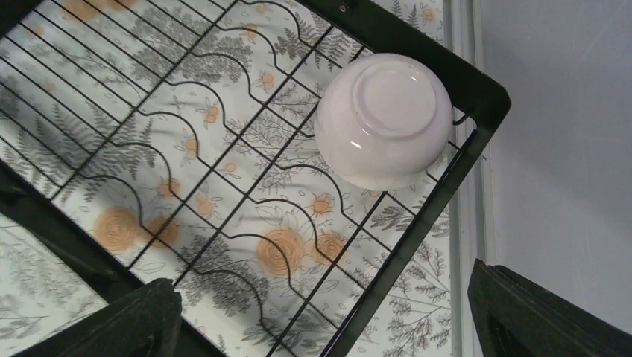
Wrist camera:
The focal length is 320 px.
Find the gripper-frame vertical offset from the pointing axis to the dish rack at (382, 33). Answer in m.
up by 0.069 m
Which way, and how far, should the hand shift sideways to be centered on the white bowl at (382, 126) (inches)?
right by 1.5 in
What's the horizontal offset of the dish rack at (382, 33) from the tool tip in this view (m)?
right by 0.047 m
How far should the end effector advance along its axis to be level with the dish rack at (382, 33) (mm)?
about 226 mm
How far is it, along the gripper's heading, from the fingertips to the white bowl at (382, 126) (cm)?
about 14.5 cm
